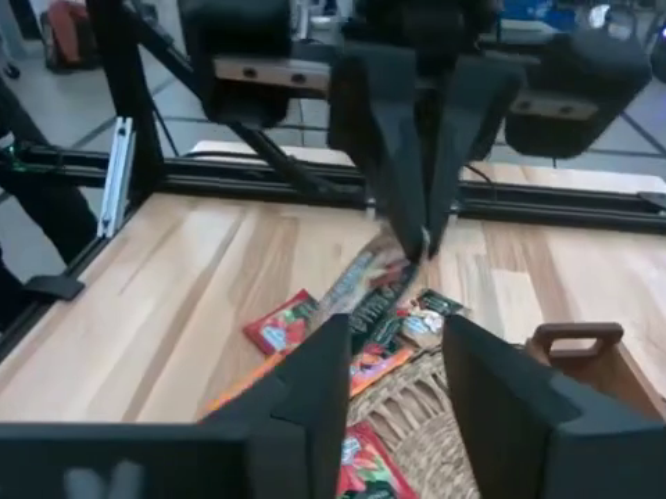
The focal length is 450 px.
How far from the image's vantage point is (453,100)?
17.5cm

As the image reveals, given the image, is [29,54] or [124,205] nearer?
[124,205]

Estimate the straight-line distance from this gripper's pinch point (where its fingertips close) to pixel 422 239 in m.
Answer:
0.057

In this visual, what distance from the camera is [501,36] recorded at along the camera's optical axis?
199 millimetres

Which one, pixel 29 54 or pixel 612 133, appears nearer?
pixel 612 133

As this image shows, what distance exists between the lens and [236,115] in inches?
8.47

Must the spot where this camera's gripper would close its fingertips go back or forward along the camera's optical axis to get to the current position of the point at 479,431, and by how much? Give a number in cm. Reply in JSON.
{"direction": "back", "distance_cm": 2.7}

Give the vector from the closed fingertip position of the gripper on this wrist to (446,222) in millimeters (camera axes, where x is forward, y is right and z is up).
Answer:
(56, 26, 29)

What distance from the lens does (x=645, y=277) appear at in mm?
499

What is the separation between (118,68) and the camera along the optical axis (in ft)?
1.753

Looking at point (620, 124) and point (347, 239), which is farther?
point (620, 124)

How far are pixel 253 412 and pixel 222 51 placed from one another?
17.0 cm

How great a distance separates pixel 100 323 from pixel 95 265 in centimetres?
9.8

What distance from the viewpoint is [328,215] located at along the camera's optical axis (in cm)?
59.6

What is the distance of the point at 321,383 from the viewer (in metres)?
0.070

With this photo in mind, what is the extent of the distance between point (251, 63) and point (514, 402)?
0.172 meters

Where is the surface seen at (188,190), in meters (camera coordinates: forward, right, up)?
(0.631, -0.199, 0.081)

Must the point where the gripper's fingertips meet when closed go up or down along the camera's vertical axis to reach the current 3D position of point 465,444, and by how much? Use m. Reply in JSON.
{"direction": "down", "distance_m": 0.021}

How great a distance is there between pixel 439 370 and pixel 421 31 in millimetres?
291

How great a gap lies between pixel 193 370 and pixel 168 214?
266 millimetres

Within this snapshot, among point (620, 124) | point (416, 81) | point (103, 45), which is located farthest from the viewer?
point (620, 124)

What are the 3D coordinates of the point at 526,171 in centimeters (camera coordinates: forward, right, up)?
(69.2, 30.5, 12.3)

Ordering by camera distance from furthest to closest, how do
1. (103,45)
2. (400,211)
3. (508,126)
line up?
(103,45) > (508,126) > (400,211)

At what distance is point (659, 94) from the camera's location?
3611mm

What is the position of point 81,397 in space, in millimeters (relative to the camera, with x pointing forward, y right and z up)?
(375, -206, -121)

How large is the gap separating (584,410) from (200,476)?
5.1cm

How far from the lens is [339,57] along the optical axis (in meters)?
0.176
